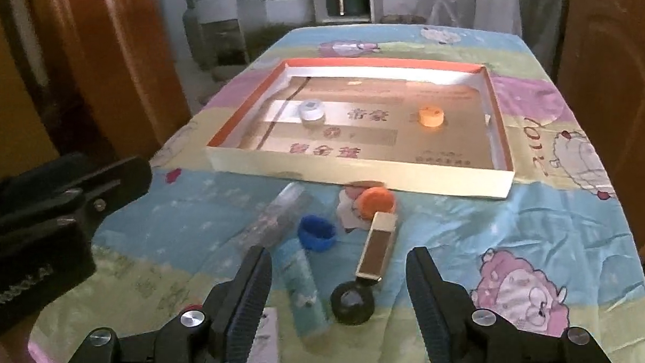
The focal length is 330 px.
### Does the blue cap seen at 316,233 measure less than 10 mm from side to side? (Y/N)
N

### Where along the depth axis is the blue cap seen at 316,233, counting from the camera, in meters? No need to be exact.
0.26 m

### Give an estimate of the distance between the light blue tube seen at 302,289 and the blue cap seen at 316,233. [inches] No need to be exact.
2 in

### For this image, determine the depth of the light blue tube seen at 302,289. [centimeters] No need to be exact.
22 cm

